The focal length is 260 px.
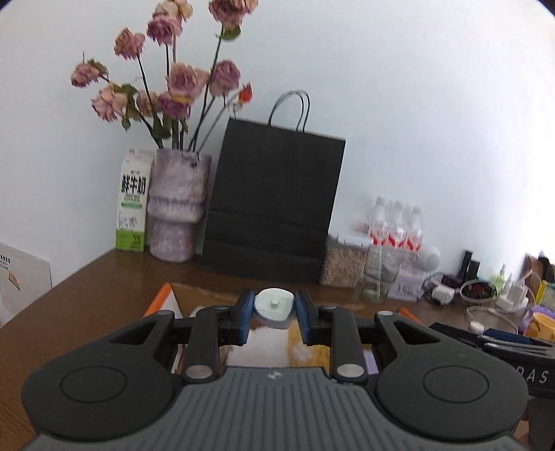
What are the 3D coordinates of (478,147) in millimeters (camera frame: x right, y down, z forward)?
(682, -283, 639)

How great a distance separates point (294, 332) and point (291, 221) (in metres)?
0.32

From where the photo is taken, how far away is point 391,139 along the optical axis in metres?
0.62

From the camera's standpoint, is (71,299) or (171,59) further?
(171,59)

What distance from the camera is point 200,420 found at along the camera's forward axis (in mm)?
41

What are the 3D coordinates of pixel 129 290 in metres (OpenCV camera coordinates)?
(-0.246, 0.097, 0.378)

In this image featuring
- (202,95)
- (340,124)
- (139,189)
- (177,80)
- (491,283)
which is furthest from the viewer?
(491,283)

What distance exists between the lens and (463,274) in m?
0.70

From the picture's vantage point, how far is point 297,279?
555mm

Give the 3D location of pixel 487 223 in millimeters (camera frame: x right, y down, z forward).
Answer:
(758, -31, 700)

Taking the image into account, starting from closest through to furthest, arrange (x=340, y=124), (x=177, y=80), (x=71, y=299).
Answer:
(x=71, y=299), (x=177, y=80), (x=340, y=124)

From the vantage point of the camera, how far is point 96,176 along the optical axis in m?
0.58

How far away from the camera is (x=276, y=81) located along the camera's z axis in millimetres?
567

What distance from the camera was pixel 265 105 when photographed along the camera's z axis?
0.58 metres

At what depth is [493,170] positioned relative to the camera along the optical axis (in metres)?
0.66

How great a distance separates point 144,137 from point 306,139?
0.41 meters

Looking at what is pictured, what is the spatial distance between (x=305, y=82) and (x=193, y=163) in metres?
0.35

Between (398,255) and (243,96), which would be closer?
(243,96)

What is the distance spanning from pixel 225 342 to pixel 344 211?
0.60 m

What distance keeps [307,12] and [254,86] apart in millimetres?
289

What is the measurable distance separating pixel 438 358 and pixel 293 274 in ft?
1.64

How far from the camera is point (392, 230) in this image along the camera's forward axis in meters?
0.63
